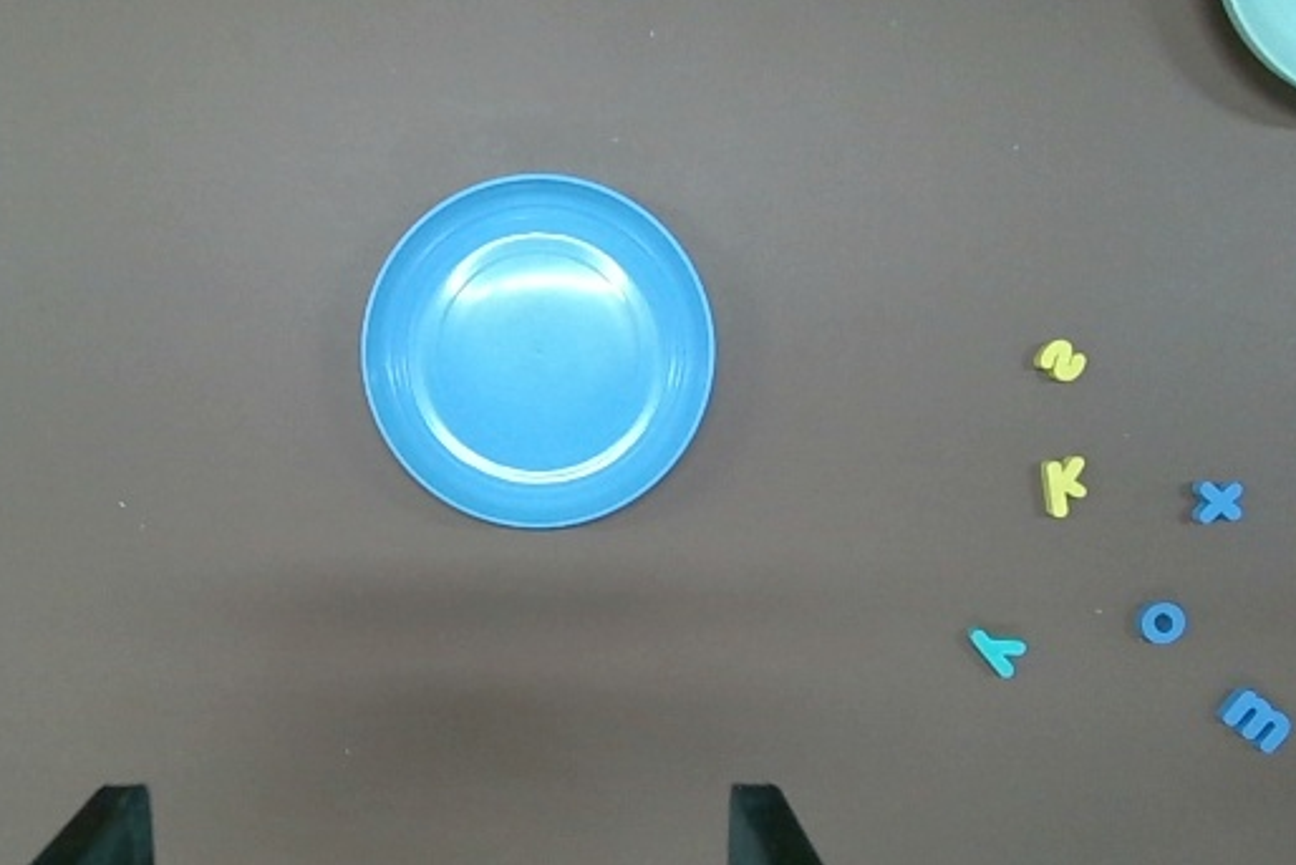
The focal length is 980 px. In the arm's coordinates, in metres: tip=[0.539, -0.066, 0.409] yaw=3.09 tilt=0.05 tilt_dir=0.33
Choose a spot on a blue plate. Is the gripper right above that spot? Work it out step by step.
Blue plate: pixel (538, 331)
Going straight down, the gripper lands at: (520, 470)
Gap right in the image ≈ 0.012 m
Gap up in the image ≈ 0.080 m
Image right, in the arm's axes = (cos(yaw), sin(yaw)) = (cos(3.09), sin(3.09)) = (-0.999, 0.052)
Image up, in the arm's axes = (-sin(yaw), cos(yaw)) = (-0.052, -0.999)
Move = gap right × image right + gap up × image up = 0.012 × (-0.999, 0.052) + 0.080 × (-0.052, -0.999) = (-0.016, -0.079) m
New position = tip + move = (0.539, -0.066) + (-0.016, -0.079) = (0.523, -0.145) m
Length of the move = √((-0.016)² + (-0.079)²) = 0.081 m
Lined up (within 0.02 m)? 0.081 ≥ 0.02, so no
